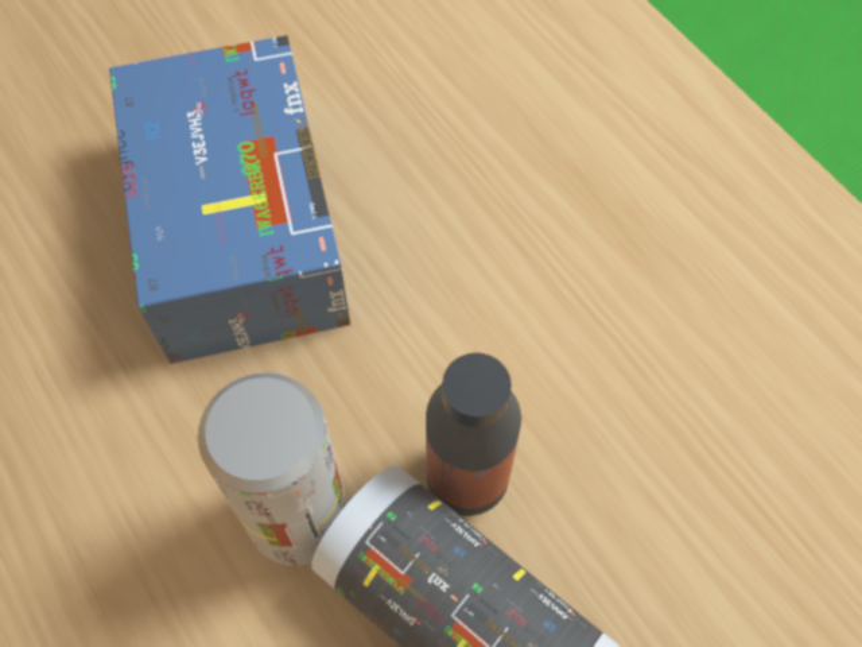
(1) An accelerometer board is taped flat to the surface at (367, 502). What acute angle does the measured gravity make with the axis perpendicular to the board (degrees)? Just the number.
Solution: 6
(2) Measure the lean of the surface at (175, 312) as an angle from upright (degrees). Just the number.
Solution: 0
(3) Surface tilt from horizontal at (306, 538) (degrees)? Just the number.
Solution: 90
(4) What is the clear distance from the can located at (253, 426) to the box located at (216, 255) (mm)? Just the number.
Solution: 79
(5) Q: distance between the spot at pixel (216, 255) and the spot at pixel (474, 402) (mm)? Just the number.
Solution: 177
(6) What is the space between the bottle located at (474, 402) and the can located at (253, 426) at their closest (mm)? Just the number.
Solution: 44
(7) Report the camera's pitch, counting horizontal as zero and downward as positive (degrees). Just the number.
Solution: 63
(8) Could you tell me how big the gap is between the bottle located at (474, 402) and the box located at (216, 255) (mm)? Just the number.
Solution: 91
